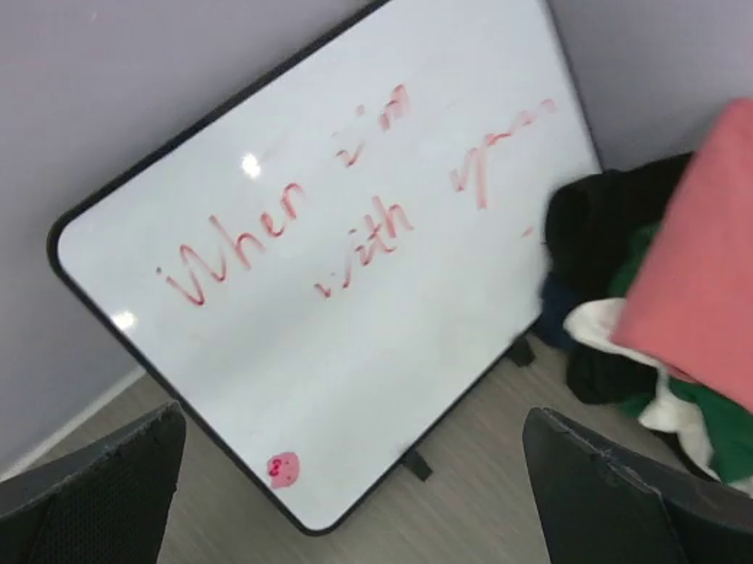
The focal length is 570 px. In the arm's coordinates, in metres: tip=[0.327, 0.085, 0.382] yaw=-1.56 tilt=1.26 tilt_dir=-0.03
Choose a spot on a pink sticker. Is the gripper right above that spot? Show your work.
Pink sticker: pixel (282, 464)
Going straight down, the gripper lands at: (312, 525)
Offset right in the picture ≈ -0.025 m
Offset up in the picture ≈ 0.039 m
Picture right, in the arm's axes = (cos(yaw), sin(yaw)) = (cos(-1.56), sin(-1.56)) = (0.011, -1.000)
Picture up, in the arm's axes = (-sin(yaw), cos(yaw)) = (1.000, 0.011)
Move = offset right · picture right + offset up · picture up = -0.025 · (0.011, -1.000) + 0.039 · (1.000, 0.011) = (0.039, 0.025) m
New position = tip + move = (0.327, 0.085) + (0.039, 0.025) = (0.366, 0.110) m
Length of the move = √(0.039² + 0.025²) = 0.046 m
Lined up (within 0.02 m)? 0.046 ≥ 0.02, so no
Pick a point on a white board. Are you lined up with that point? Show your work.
White board: pixel (334, 341)
Going straight down, the gripper lands at: (312, 525)
Offset right in the picture ≈ 0.009 m
Offset up in the picture ≈ 0.125 m
Picture right, in the arm's axes = (cos(yaw), sin(yaw)) = (cos(-1.56), sin(-1.56)) = (0.011, -1.000)
Picture up, in the arm's axes = (-sin(yaw), cos(yaw)) = (1.000, 0.011)
Move = offset right · picture right + offset up · picture up = 0.009 · (0.011, -1.000) + 0.125 · (1.000, 0.011) = (0.125, -0.008) m
New position = tip + move = (0.327, 0.085) + (0.125, -0.008) = (0.452, 0.077) m
Length of the move = √(0.125² + (-0.008)²) = 0.125 m
Lined up (within 0.02 m)? 0.125 ≥ 0.02, so no
